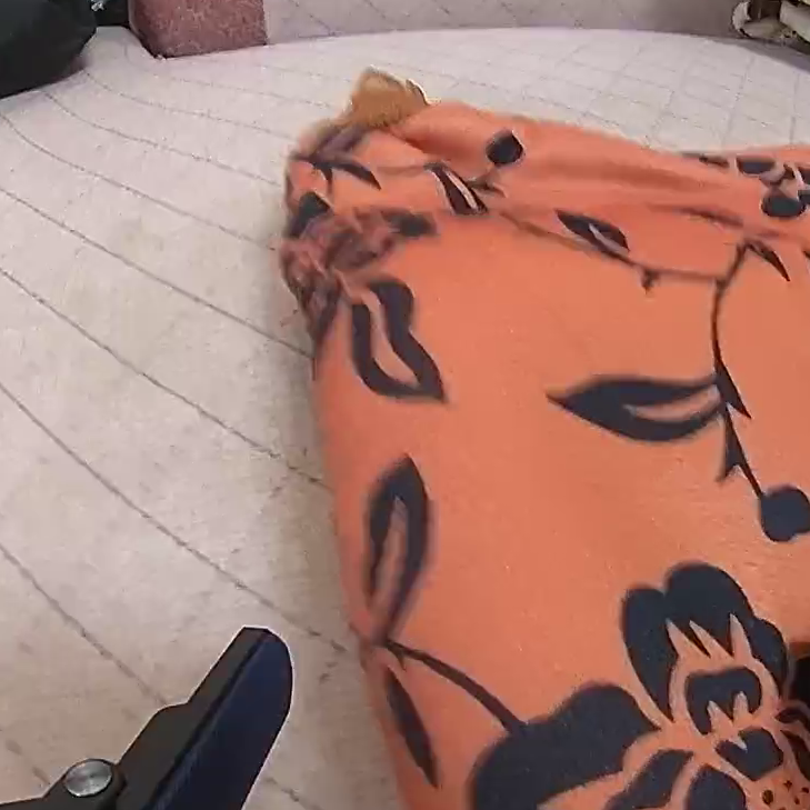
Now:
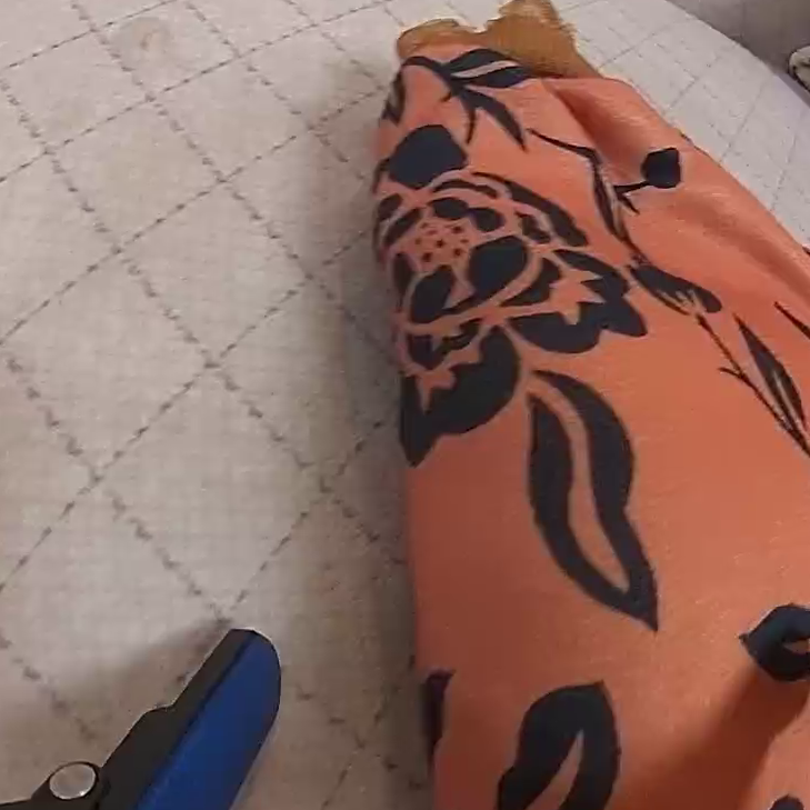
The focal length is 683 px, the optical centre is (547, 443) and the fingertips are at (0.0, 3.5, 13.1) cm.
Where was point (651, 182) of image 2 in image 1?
[499, 164]
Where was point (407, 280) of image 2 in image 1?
[302, 299]
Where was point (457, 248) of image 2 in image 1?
[317, 254]
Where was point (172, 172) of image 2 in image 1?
[163, 308]
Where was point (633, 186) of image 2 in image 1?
[487, 173]
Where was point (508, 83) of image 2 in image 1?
[355, 143]
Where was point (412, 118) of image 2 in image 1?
[295, 197]
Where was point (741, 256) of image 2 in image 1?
[603, 183]
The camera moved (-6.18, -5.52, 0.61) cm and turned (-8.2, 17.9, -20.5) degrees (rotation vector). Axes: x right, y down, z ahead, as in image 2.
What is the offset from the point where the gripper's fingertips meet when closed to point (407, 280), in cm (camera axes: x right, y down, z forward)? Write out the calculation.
In image 1: (302, 299)
Lens distortion: large, but it has little effect on this depth
Corrected for the turn = (302, 299) rotated by (8.2, -17.9, 20.5) degrees = (110, 18)
Disparity in x = 110 - 407 = -297 px
Pixels from centre = 110 - 547 = -437 px
Depth = (focal length · move right - pixels from centre · move ahead) / disparity = (683 · (-6.18) - (-437) · 0.61) / (-297) = (-4220.94 - (-266.57)) / (-297) = -3954.37 / (-297) = 13.3 cm
Right of the camera = (x - centre x) · depth / focal length = (407 - 547) · 13.3 / 683 = -2.7 cm
Down from the camera = (y - centre y) · depth / focal length = (280 - 443) · 13.3 / 683 = -3.2 cm
Offset = (right, down, depth) - fingertips = (-2.7, -3.2, 13.3) - (0.0, 3.5, 13.1) = (-2.7, -6.7, 0.2) cm
Between the fingers? no
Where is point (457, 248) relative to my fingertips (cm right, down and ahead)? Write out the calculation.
In image 1: (317, 254)
Lens distortion: large, but it has little effect on this depth
Corrected for the turn = (317, 254) rotated by (8.2, -17.9, 20.5) degrees = (148, -27)
Disparity in x = 148 - 457 = -309 px
Pixels from centre = 148 - 547 = -399 px
Depth = (focal length · move right - pixels from centre · move ahead) / disparity = (683 · (-6.18) - (-399) · 0.61) / (-309) = (-4220.94 - (-243.39)) / (-309) = -3977.55 / (-309) = 12.9 cm
Right of the camera ≈ -1.8 cm
Down from the camera ≈ -3.8 cm
Offset = (right, down, depth) - fingertips = (-1.8, -3.8, 12.9) - (0.0, 3.5, 13.1) = (-1.8, -7.3, -0.2) cm
Between the fingers? no
